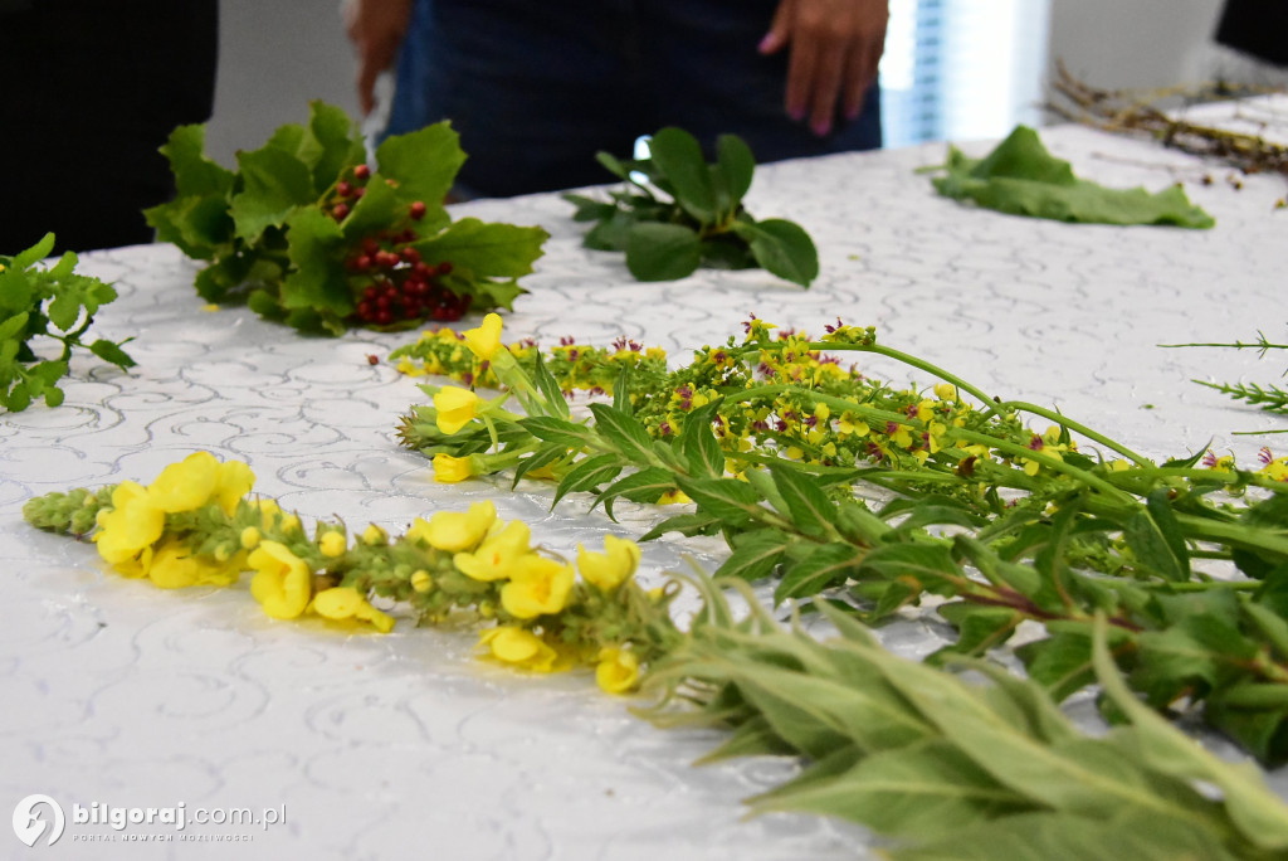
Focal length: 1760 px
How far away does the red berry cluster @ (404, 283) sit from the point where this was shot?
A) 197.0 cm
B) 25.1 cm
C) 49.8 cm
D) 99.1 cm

D

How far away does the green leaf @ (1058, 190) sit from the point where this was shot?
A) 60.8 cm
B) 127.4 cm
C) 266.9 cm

B

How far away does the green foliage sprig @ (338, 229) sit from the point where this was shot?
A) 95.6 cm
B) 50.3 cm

A

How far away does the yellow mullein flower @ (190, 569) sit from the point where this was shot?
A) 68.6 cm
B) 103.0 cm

A

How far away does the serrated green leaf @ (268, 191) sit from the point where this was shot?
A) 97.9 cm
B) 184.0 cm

A

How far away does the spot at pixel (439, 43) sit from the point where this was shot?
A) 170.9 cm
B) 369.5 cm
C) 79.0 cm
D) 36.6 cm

A

